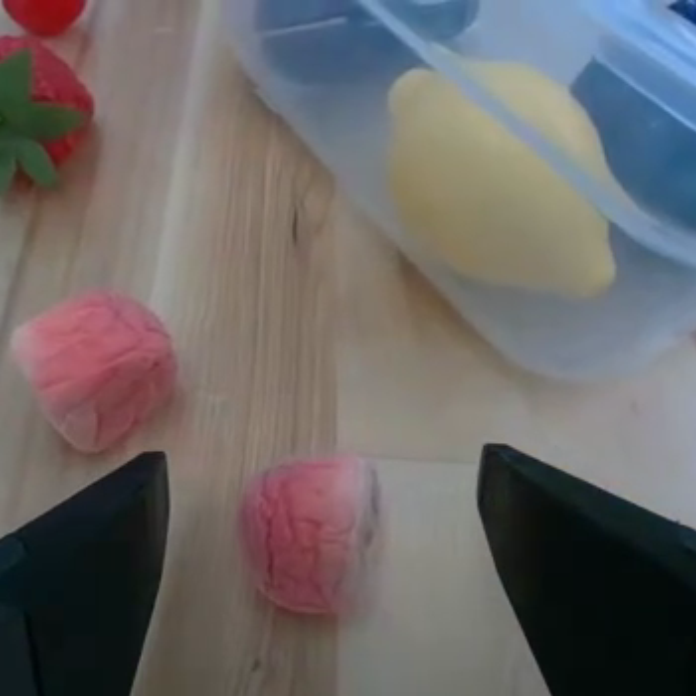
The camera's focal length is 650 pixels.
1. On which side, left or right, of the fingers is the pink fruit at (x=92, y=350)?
Left
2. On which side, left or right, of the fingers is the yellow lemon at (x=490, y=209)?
Right
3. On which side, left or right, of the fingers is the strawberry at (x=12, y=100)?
Left
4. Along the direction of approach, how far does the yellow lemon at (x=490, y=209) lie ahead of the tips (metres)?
0.029 metres
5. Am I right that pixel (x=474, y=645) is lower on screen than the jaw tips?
Yes
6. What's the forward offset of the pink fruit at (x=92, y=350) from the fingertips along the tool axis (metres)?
0.017 metres
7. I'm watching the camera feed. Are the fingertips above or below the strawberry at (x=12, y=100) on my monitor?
Below
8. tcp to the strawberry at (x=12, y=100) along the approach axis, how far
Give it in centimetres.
6.4 centimetres
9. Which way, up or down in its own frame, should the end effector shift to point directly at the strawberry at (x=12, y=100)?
Up
